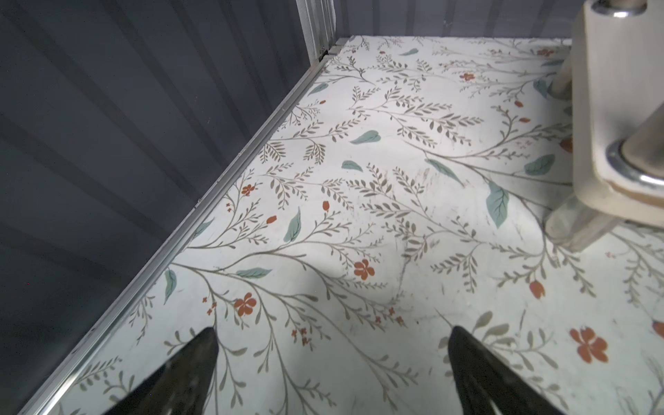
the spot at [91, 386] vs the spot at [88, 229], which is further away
the spot at [88, 229]
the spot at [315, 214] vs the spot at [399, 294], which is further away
the spot at [315, 214]
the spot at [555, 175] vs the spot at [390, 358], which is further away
the spot at [555, 175]
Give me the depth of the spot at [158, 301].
186 millimetres
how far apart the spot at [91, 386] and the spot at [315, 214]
192 millimetres
